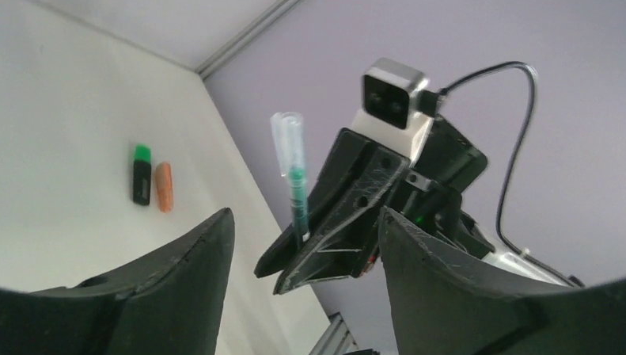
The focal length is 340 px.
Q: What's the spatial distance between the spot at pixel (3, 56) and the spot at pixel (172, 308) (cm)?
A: 52.2
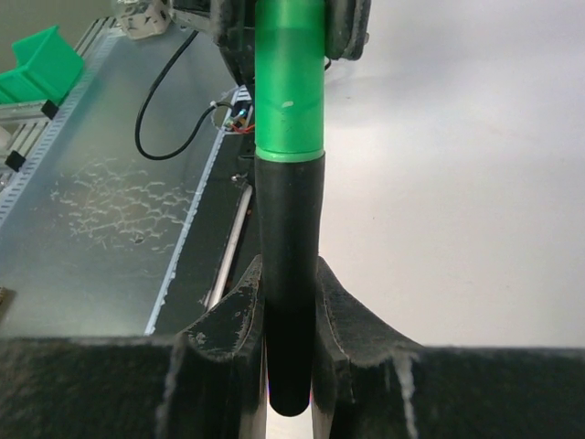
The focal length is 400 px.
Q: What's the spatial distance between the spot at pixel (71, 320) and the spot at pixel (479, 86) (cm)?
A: 57.6
